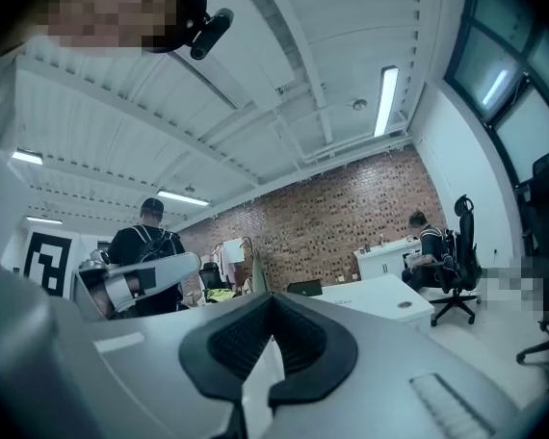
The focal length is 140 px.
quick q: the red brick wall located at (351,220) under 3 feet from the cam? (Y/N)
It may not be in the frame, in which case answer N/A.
N.

